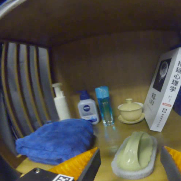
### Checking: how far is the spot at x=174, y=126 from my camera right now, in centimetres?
Close to 25.9 centimetres.

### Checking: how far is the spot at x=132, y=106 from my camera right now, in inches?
Looks like 13.1 inches.

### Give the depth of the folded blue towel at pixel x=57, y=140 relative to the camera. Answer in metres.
The depth is 0.221 metres.

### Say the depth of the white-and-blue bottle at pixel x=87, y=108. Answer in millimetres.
I'd say 393 millimetres.

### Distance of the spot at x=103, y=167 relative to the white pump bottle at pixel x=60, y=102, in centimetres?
It's about 28.3 centimetres.

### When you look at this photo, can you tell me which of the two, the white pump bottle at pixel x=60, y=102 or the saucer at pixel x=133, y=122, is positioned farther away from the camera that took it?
It would be the white pump bottle.

